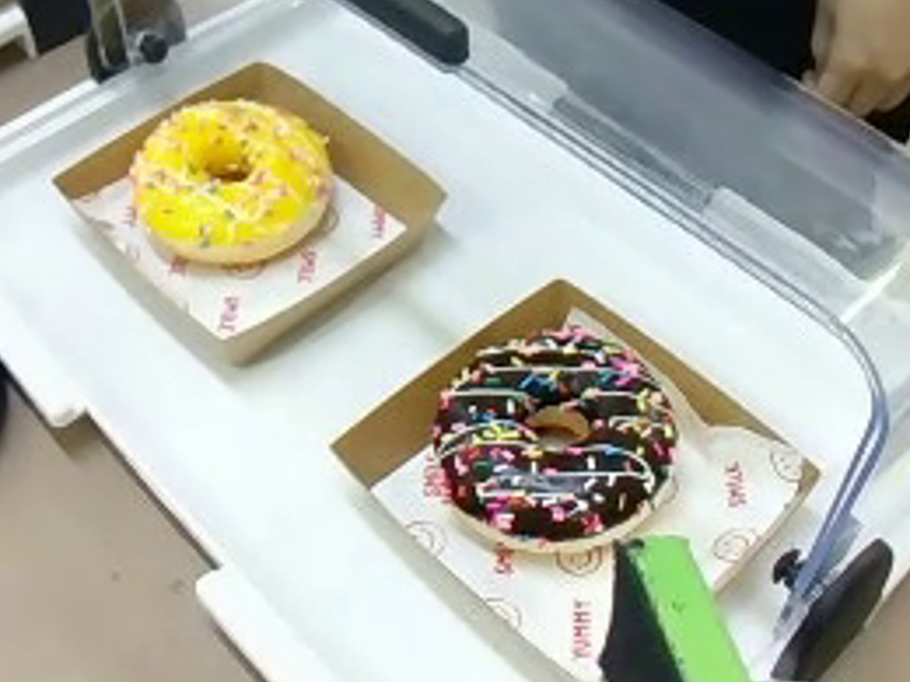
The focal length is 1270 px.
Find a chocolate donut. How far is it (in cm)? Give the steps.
Pixel: (554, 435)
Endpoints: (442, 472), (669, 412)
Size in the image = sqrt((669 - 442)**2 + (472 - 412)**2) = 235 px
Real size ~ 9.0 cm
Distance from the camera = focal length * real size / size in the image = 1270 * 9.0 / 235 = 48.6 cm
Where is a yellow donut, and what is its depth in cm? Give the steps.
Pixel: (229, 180)
Endpoints: (134, 183), (330, 183)
Size in the image = 330 - 134 = 196 px
Real size ~ 9.1 cm
Distance from the camera = focal length * real size / size in the image = 1270 * 9.1 / 196 = 59.0 cm
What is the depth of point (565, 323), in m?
0.52
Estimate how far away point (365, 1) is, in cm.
41.5
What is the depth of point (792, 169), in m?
0.36
